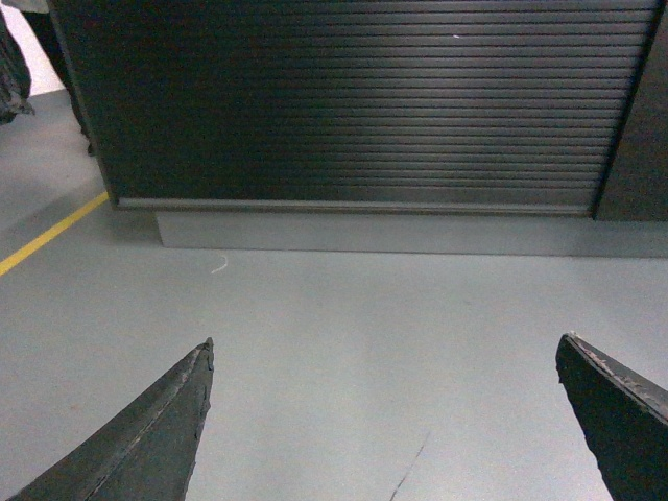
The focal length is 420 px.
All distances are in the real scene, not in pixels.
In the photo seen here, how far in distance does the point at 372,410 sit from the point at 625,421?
2.503ft

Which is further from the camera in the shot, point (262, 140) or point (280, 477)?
point (262, 140)

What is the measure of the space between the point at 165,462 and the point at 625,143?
4.018 ft

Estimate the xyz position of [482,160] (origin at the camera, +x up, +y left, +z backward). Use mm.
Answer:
(253, -362, -1071)

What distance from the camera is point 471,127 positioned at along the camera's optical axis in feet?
3.391

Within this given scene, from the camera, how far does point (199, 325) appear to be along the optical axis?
101.3 centimetres

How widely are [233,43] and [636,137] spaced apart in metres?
0.987

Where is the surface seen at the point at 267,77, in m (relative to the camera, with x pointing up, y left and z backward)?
(0.437, 0.178, -1.006)

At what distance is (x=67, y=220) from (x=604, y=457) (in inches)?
71.24

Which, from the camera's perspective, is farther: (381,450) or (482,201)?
(482,201)

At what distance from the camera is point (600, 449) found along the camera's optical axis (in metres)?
0.081

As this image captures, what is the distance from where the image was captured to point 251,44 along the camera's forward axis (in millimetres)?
971

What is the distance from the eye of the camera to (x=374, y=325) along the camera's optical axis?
100.7 cm

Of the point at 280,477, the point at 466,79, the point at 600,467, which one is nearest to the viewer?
the point at 600,467

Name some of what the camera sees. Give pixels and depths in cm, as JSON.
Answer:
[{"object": "checkout", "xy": [355, 104], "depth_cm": 102.6}]

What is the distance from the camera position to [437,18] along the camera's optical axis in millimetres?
923

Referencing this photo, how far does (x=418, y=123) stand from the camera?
40.85 inches

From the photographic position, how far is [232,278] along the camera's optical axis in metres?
1.194
